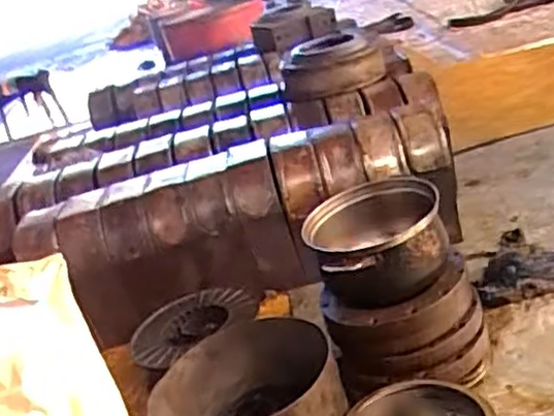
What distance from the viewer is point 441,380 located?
38.39 inches

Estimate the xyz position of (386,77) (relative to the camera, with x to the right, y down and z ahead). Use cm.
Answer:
(28.6, -33.8, 179.4)

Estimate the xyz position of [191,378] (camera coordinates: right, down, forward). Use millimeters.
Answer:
(-130, 263, 1089)

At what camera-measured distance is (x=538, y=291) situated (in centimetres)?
112.6

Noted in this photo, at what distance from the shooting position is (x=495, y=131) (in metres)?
2.172

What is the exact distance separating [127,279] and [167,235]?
159mm

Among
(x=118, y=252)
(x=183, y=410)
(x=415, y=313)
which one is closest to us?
(x=415, y=313)

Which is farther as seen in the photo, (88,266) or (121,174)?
(121,174)

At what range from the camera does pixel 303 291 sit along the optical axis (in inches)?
54.47

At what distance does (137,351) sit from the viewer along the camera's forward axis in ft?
4.126

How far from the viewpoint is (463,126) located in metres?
2.185

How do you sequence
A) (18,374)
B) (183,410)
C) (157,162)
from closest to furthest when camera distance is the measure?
(18,374) < (183,410) < (157,162)

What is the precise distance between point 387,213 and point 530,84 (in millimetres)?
1632

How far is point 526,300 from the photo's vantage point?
1109mm

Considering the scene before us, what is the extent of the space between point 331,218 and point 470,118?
121.6 centimetres

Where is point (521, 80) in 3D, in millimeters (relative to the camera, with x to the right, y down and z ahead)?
(898, -473, 2469)

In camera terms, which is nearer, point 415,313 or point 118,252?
point 415,313

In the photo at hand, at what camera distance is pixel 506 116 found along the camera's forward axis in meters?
2.155

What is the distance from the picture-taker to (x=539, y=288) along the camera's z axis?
3.732 ft

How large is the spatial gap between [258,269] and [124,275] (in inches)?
11.16

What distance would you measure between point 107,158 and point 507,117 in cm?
121.2

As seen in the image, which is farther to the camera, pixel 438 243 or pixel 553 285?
pixel 553 285

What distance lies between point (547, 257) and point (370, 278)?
40.4 cm
